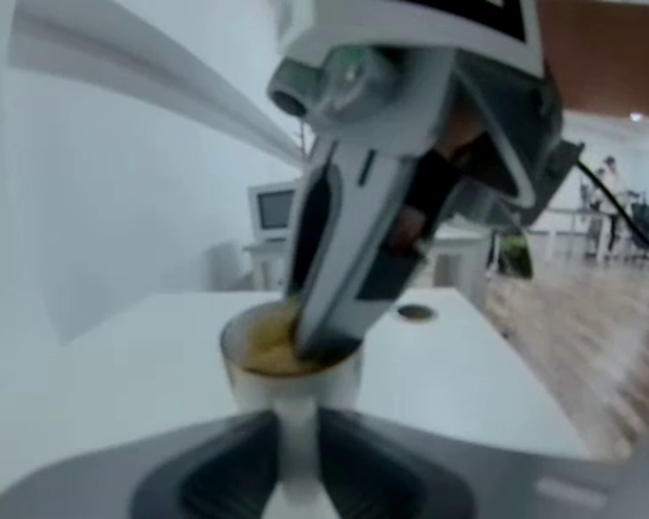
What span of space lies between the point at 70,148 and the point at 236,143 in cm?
103.3

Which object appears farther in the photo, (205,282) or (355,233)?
(205,282)

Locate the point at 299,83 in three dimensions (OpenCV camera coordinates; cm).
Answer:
(-1.0, -8.5, 11.2)

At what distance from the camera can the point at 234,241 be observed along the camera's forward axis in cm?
130.6

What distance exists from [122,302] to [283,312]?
26.53 inches

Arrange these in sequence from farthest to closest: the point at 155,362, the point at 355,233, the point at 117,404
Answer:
the point at 155,362
the point at 117,404
the point at 355,233

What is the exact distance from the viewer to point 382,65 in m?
0.083

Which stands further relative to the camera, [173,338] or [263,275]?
[263,275]

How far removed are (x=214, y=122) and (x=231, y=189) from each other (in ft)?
1.137

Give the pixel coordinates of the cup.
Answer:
[288, 370]

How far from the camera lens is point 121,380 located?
20.2 centimetres

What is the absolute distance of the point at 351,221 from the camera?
0.105 metres

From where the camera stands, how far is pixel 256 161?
5.550 feet

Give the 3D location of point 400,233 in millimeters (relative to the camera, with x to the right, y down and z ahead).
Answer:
(32, -11, 107)

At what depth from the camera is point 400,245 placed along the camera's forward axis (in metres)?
0.108

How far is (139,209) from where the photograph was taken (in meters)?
0.645

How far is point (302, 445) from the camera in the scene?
0.249ft

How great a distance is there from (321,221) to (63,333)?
2.058 feet
